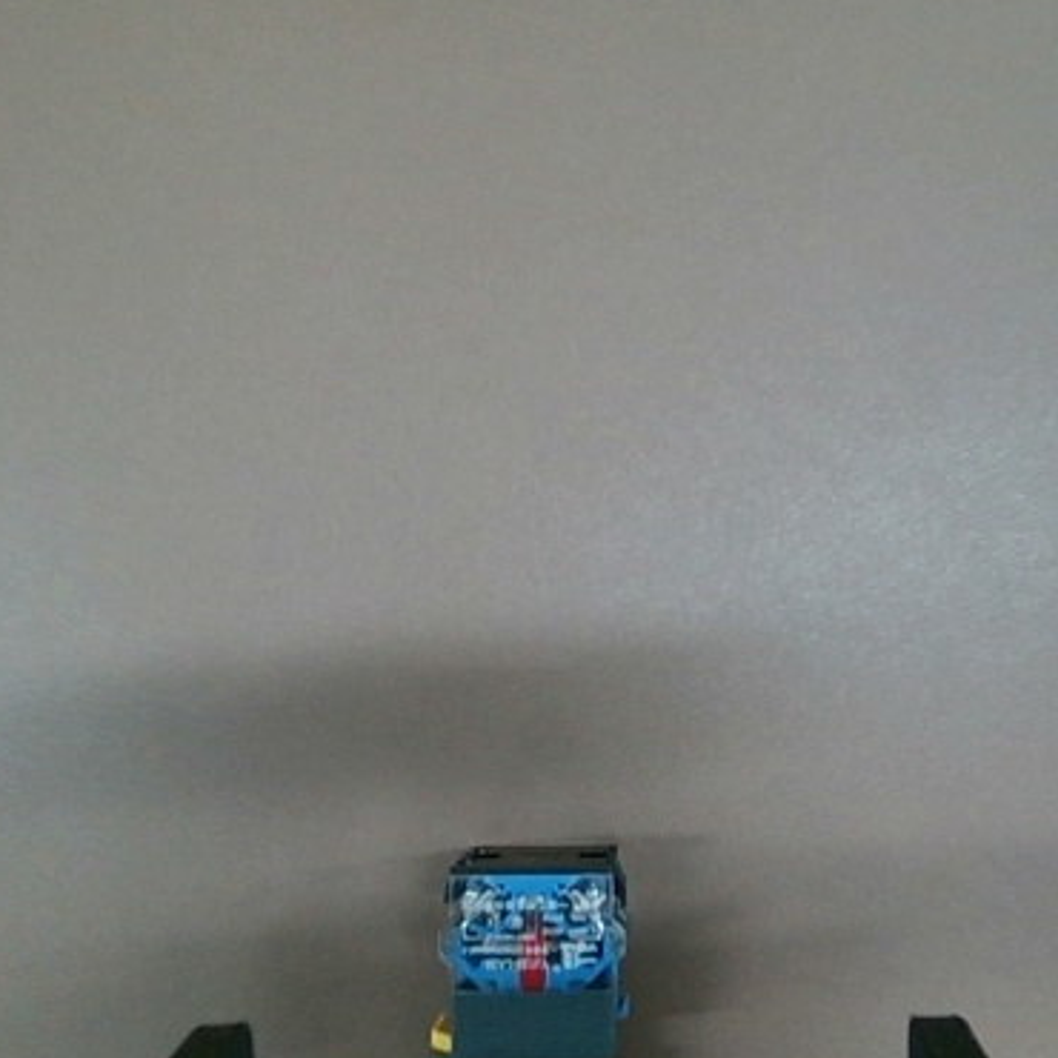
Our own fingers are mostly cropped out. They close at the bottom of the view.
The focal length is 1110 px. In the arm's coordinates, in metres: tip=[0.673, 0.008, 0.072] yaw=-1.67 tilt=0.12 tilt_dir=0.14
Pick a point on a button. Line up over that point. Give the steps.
Button: pixel (539, 1010)
Where the gripper would land: (606, 943)
Gap right in the image ≈ -0.013 m
Gap up in the image ≈ -0.012 m
Image right, in the arm's axes = (cos(yaw), sin(yaw)) = (cos(-1.67), sin(-1.67)) = (-0.099, -0.995)
Image up, in the arm's axes = (-sin(yaw), cos(yaw)) = (0.995, -0.099)
Move = gap right × image right + gap up × image up = -0.013 × (-0.099, -0.995) + (-0.012) × (0.995, -0.099) = (-0.011, 0.014) m
New position = tip + move = (0.673, 0.008) + (-0.011, 0.014) = (0.662, 0.022) m
Distance to move = √((-0.011)² + 0.014²) = 0.018 m
Lined up to begin with (within 0.02 m)? 0.018 < 0.02, so yes
